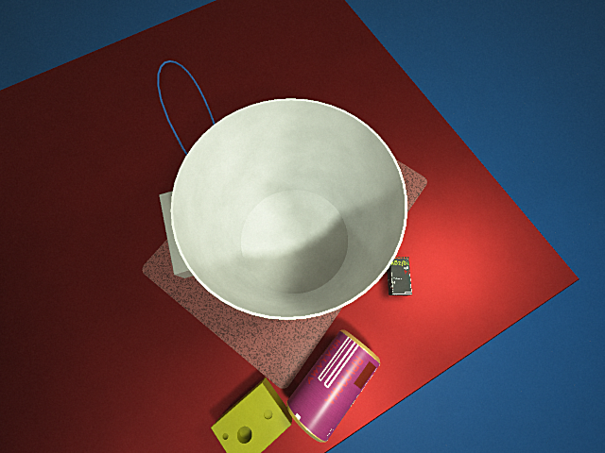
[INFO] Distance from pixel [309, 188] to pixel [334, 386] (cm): 29.2
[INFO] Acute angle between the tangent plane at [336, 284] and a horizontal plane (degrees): 74
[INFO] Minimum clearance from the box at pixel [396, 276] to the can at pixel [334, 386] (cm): 8.4
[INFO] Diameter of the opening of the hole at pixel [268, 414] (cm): 1.1
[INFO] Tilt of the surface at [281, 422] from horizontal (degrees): 1
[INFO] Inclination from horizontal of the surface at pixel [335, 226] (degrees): 0
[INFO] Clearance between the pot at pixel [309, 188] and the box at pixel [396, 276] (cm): 5.2
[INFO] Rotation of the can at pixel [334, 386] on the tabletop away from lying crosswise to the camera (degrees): 51
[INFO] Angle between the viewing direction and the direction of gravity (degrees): 17
